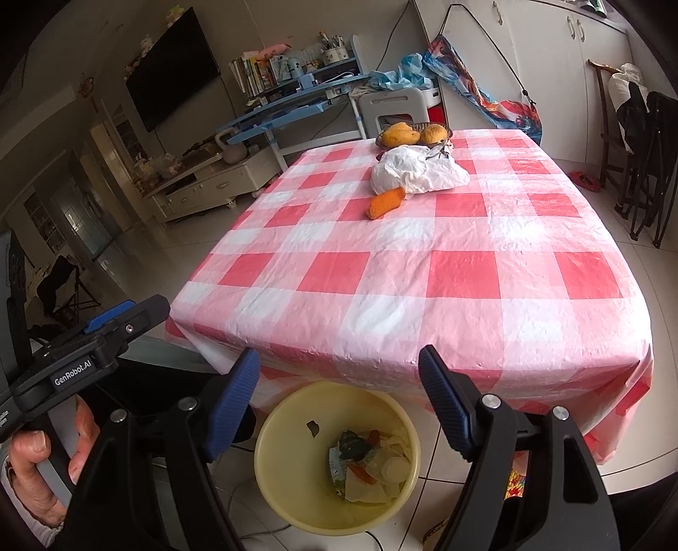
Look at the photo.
**Question:** Guess how far the point at (249, 140) is from the lens. In inches, please. Roughly is fine.
**Answer:** 61

**Question:** Which sits in front relative to the camera, the point at (142, 244) or the point at (386, 367)?
**Answer:** point at (386, 367)

**Question:** What is the depth value of the point at (415, 369)? In inches, please. Roughly is fine.
**Answer:** 6

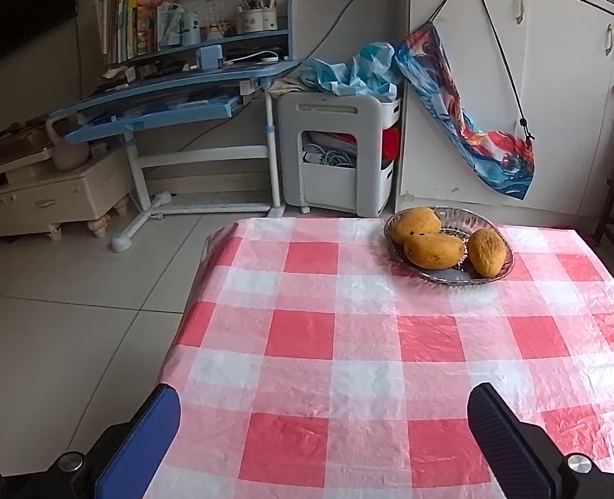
**Question:** Guess how far the point at (234, 395) is from the lens. In inches, please. Roughly is fine.
**Answer:** 10

**Question:** Which sits in front relative to the camera, the point at (270, 195) or the point at (409, 156)?
**Answer:** point at (409, 156)

**Question:** What is the depth value of the point at (175, 65)? In inches, please. Roughly is fine.
**Answer:** 48

